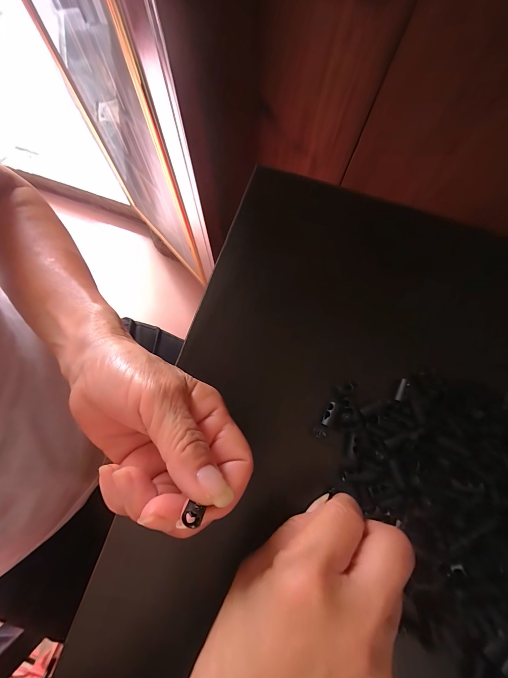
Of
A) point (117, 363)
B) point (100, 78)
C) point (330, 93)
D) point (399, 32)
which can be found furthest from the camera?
point (100, 78)

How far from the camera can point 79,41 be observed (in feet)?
4.145

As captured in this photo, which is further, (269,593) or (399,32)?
(399,32)

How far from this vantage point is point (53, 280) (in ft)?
0.688

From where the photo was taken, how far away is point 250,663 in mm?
113

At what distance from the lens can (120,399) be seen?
0.478 ft

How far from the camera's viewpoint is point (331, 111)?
0.312 m

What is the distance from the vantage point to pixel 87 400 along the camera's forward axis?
0.162 meters

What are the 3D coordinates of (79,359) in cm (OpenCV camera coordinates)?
(-10.5, 1.2, 16.9)

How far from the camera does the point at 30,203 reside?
9.82 inches

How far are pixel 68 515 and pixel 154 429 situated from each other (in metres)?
0.273

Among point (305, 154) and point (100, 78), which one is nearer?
point (305, 154)

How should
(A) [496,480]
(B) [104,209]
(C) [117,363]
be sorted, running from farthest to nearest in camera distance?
(B) [104,209] > (A) [496,480] > (C) [117,363]

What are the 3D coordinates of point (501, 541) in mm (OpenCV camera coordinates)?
(163, 133, 184)

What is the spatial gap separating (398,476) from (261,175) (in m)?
0.276

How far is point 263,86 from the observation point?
0.317 m

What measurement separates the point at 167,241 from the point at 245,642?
939 millimetres

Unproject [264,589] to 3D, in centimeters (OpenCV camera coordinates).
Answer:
(0.5, 11.2, 12.6)

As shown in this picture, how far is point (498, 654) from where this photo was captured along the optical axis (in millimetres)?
169

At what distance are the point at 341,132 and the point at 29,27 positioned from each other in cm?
252.3

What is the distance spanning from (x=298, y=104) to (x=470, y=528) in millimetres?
421

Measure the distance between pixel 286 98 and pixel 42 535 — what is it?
541 millimetres

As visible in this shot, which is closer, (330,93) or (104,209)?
(330,93)
